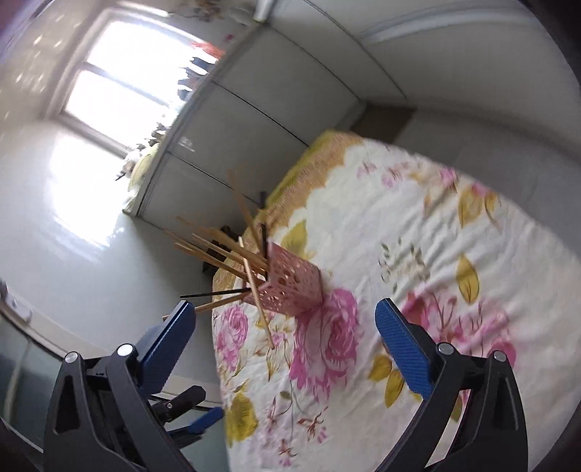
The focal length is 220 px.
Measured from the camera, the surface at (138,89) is 44.6 inches away.
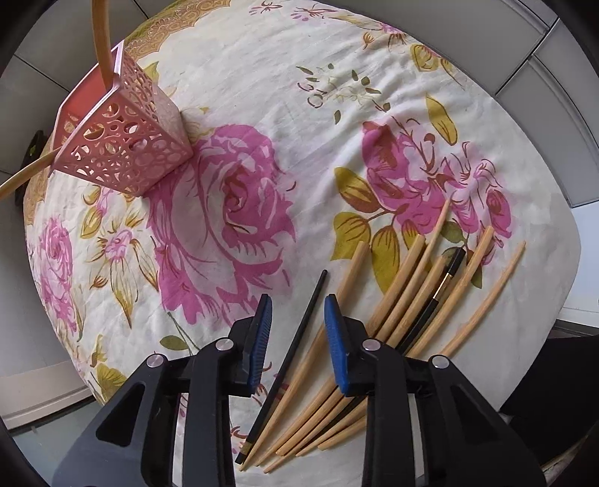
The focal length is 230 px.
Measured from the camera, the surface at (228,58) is 6.7 inches away.
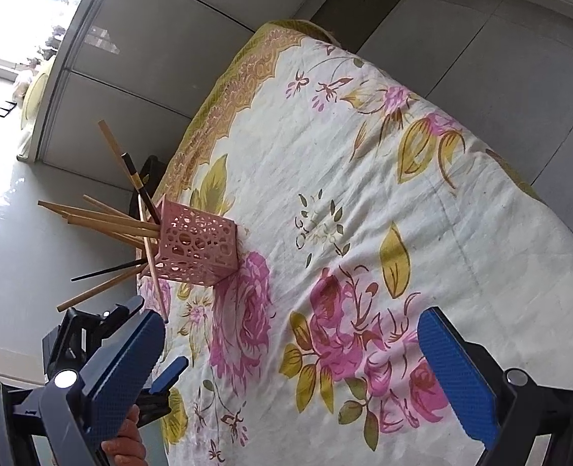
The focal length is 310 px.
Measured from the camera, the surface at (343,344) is 8.7 inches away.
